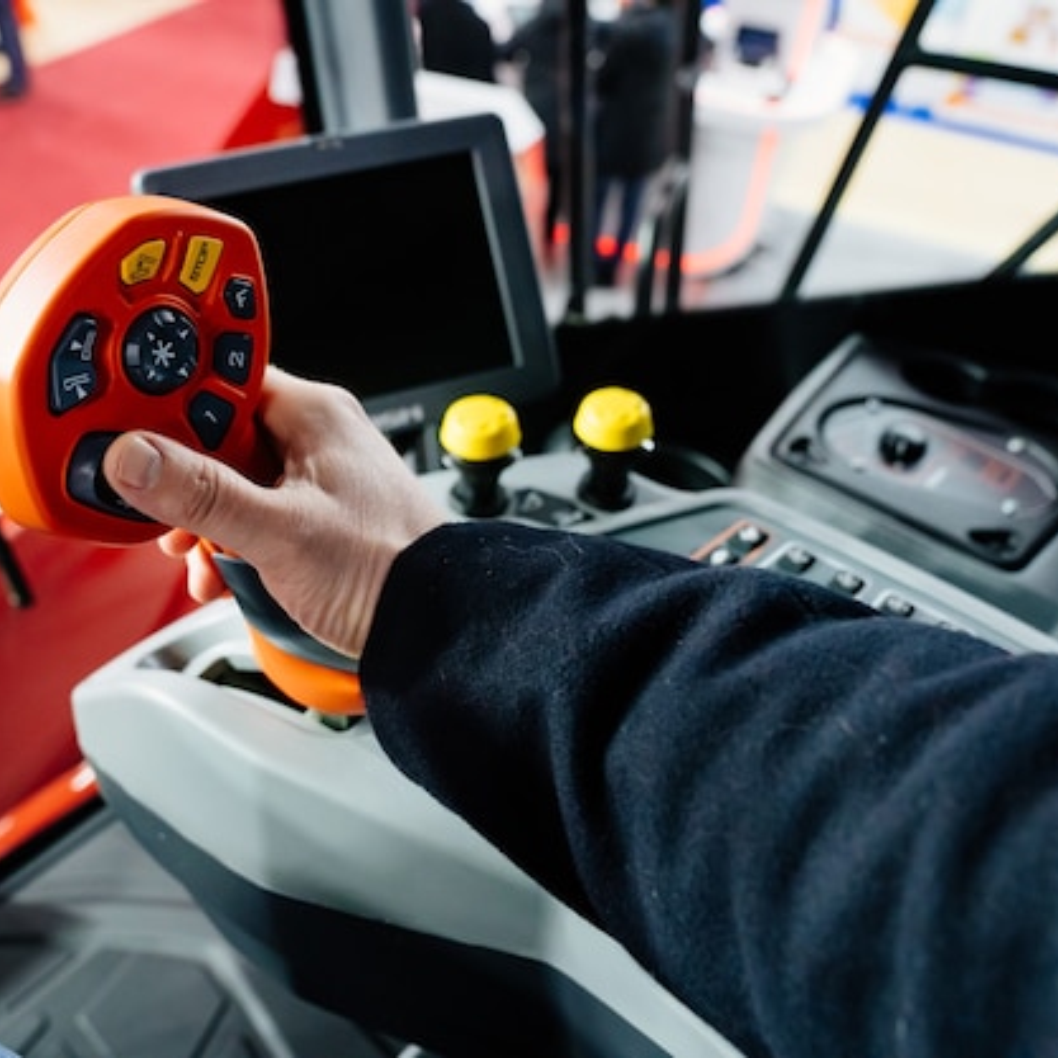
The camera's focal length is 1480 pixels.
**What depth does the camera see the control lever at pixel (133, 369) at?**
about 22.7 in

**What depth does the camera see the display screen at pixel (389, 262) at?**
about 33.6 in

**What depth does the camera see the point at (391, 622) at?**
about 23.2 in

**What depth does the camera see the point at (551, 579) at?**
about 22.4 in

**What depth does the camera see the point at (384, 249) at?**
about 33.5 in

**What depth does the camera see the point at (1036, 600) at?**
about 37.0 in

